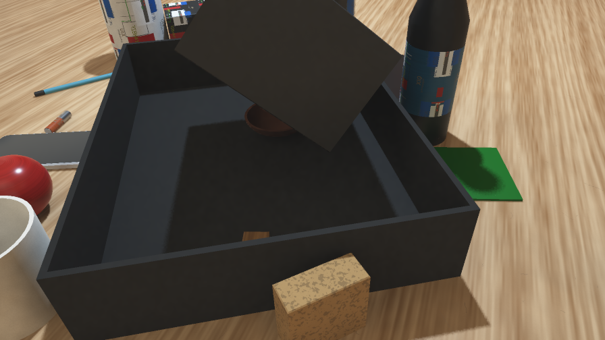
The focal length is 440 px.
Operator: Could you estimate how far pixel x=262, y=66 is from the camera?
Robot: 338 millimeters
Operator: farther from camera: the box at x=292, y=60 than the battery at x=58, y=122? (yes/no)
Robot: no
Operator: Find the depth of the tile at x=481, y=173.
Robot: 459 millimeters
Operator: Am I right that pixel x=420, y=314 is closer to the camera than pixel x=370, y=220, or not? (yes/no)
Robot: yes
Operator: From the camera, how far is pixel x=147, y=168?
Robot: 483 millimeters
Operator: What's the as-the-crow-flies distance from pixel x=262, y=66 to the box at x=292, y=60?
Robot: 24 millimeters
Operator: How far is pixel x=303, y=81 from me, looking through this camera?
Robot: 348 millimeters
